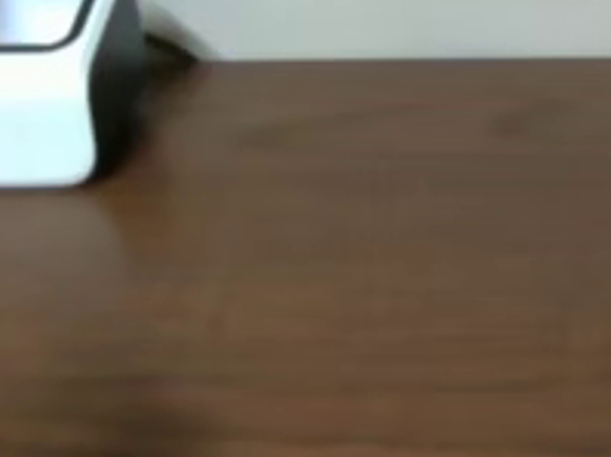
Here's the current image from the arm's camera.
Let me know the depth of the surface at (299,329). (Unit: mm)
392 millimetres or so.

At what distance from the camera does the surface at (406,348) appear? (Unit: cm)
Somewhere near 37.4 centimetres.

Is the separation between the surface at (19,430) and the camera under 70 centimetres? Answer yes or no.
Yes.

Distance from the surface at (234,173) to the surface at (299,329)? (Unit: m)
My estimate is 0.133 metres.

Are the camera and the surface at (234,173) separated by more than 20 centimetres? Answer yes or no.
Yes.

